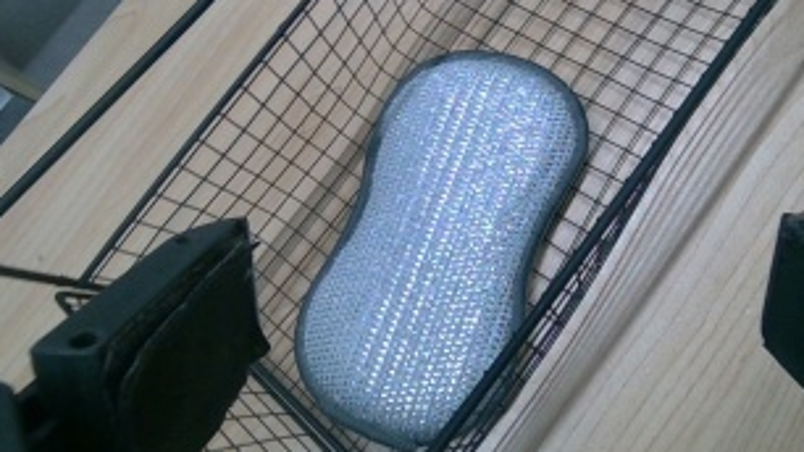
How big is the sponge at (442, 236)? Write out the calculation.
True size ~ 17.0 cm
Edge pixels: (363, 433), (515, 58)
Apparent size = sqrt((515 - 363)**2 + (433 - 58)**2) = 405 px
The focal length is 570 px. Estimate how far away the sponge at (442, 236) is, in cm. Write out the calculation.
Distance = focal length * true size / apparent size = 570 * 17.0 / 405 = 23.9 cm
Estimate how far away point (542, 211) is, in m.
0.24
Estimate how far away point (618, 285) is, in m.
0.23
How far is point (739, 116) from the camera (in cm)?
23.9
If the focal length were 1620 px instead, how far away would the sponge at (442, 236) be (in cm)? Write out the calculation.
Distance = focal length * true size / apparent size = 1620 * 17.0 / 405 = 68.0 cm
